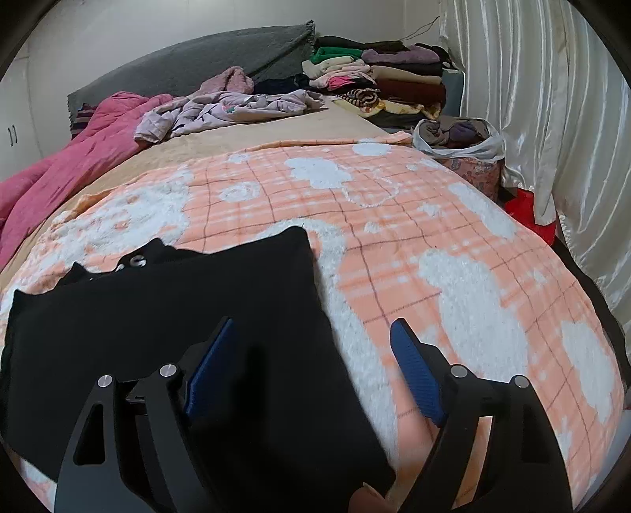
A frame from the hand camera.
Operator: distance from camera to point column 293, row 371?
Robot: Approx. 13.3 cm
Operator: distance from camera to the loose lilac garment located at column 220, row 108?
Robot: Approx. 69.6 cm
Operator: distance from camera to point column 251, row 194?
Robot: Approx. 32.3 cm
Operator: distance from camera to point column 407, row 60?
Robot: Approx. 110.3 cm
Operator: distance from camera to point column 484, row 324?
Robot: Approx. 16.2 cm
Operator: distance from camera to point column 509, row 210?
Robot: Approx. 99.0 cm
